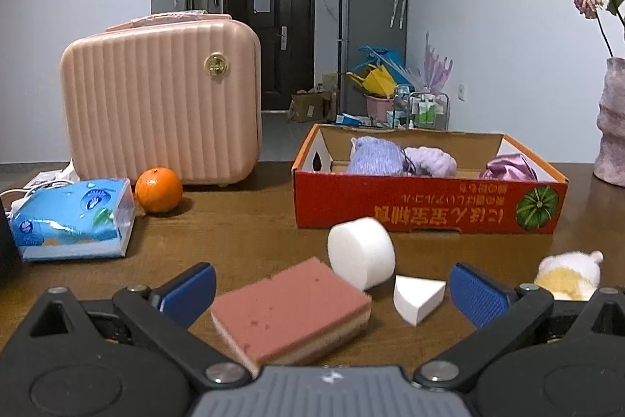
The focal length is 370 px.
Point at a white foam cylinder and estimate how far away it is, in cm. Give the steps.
Position in the image: (361, 253)
Edges: (352, 221), (370, 287)
Span in pixels = sqrt((370 - 352)**2 + (287 - 221)**2) = 68 px
Physical span ~ 5.6 cm
Distance = focal length * physical span / span in pixels = 370 * 5.6 / 68 = 30.5 cm
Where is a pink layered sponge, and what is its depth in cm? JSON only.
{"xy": [290, 318], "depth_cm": 23.3}
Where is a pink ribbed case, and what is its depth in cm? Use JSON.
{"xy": [146, 100], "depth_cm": 44.6}
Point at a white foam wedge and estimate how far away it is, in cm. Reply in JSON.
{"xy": [416, 297], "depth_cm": 27.1}
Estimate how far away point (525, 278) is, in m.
0.320
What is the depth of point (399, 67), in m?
2.268
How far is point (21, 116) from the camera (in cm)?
233.1
